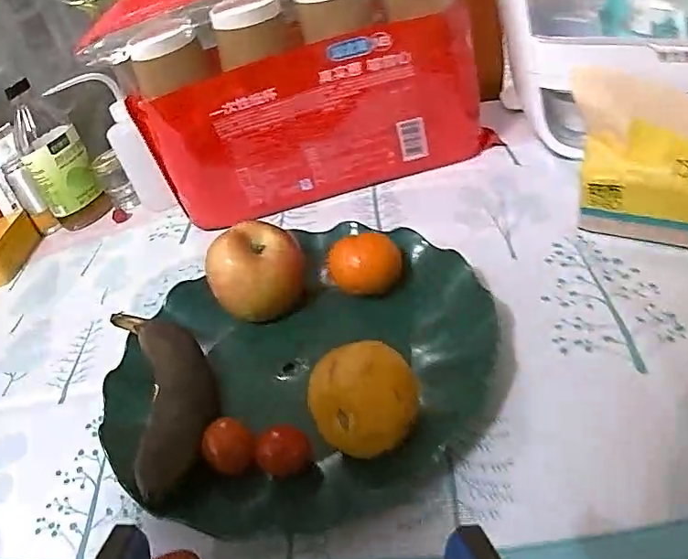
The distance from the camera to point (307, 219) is 484 millimeters.
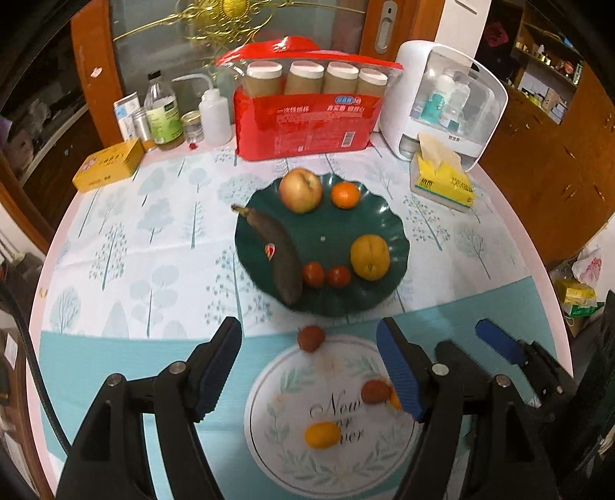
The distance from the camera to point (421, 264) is 334 millimeters.
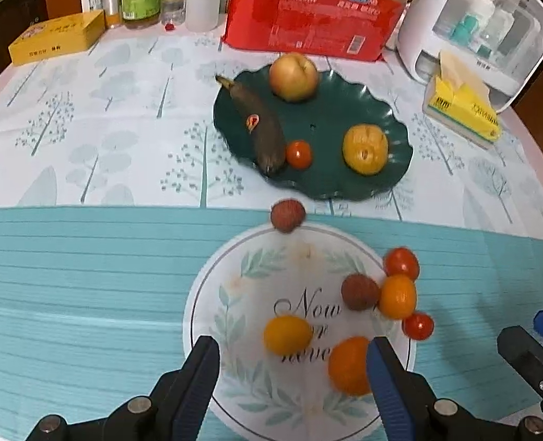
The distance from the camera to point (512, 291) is 309 millimeters.
